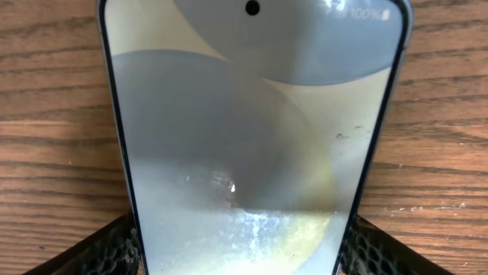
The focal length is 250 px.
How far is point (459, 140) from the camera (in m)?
0.080
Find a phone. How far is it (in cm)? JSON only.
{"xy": [253, 80], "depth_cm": 6.6}
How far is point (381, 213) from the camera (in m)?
0.093
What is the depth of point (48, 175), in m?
0.088
